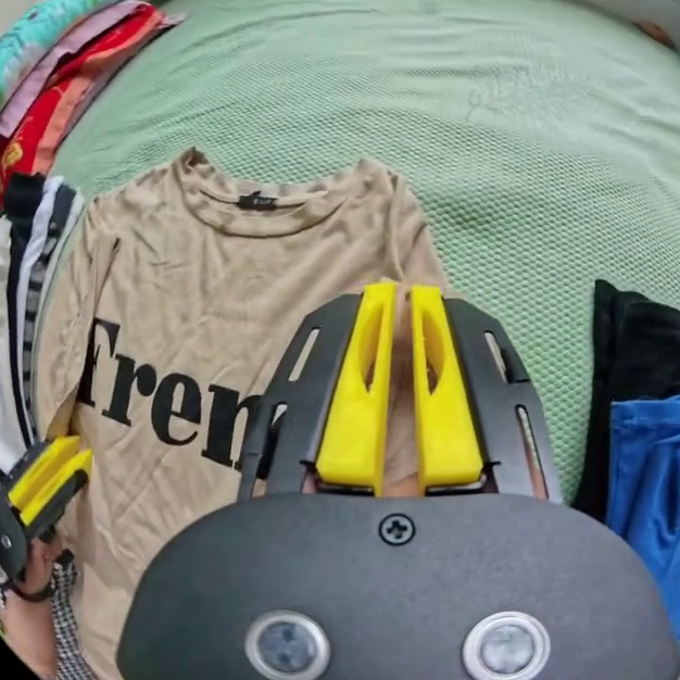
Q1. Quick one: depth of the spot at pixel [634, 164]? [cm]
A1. 25.5

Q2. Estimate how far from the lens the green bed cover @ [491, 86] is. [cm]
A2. 32.6

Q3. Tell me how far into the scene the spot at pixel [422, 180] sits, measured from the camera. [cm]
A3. 28.7

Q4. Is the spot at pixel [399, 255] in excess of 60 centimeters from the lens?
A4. No.

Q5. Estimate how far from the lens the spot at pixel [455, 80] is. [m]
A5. 0.333

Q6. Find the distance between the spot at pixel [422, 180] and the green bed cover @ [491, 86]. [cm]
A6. 26.4

